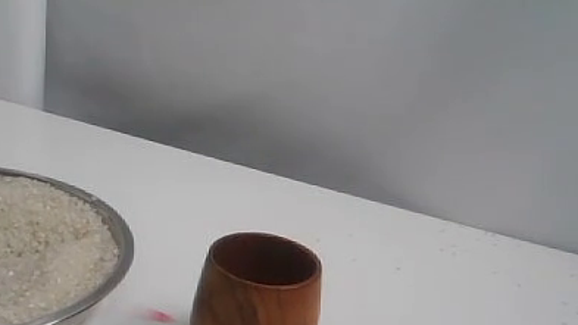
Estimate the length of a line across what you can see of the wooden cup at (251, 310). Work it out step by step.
Actual size ≈ 7.0 cm
Opposite edges: (194, 299), (317, 324)
Apparent size = sqrt((317 - 194)^2 + (324 - 299)^2) = 126 px
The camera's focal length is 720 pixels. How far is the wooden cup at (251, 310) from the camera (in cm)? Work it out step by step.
Depth = focal length * actual size / apparent size = 720 * 7.0 / 126 = 40.0 cm
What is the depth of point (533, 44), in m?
0.646
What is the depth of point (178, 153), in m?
0.743
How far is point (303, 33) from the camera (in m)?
0.717
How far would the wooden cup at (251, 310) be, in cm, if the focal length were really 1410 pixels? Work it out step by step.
Depth = focal length * actual size / apparent size = 1410 * 7.0 / 126 = 78.3 cm
